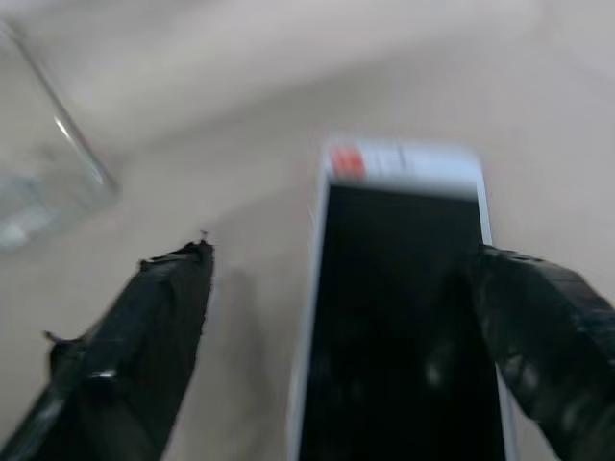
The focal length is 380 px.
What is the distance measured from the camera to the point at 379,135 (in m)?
0.14

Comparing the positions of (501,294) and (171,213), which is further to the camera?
(171,213)

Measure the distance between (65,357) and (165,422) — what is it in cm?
2.2

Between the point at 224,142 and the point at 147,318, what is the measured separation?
8.6 cm

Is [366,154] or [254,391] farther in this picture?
[366,154]

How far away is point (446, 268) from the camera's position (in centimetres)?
10.3

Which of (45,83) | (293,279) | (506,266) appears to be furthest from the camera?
(45,83)

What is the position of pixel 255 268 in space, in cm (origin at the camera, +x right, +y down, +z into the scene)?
(-1.4, 1.1, 11.0)

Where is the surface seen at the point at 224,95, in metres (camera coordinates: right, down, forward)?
(-0.030, -0.052, 0.147)

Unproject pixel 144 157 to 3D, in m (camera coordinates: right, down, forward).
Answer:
(-0.055, -0.026, 0.132)

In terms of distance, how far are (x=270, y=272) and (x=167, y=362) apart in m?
0.05

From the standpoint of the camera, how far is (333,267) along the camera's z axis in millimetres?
104

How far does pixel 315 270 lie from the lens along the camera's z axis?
0.10m

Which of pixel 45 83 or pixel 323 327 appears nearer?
pixel 323 327

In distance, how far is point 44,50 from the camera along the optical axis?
0.523 ft

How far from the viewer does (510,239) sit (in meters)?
0.11

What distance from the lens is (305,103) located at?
14.4 centimetres

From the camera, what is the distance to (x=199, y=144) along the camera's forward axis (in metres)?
0.13

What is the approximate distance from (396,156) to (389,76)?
1.71 inches

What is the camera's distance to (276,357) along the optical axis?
0.321 feet

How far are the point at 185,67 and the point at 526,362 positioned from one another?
0.504 ft

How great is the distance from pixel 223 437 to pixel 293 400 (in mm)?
18

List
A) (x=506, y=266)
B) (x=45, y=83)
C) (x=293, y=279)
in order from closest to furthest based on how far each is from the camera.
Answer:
(x=506, y=266), (x=293, y=279), (x=45, y=83)
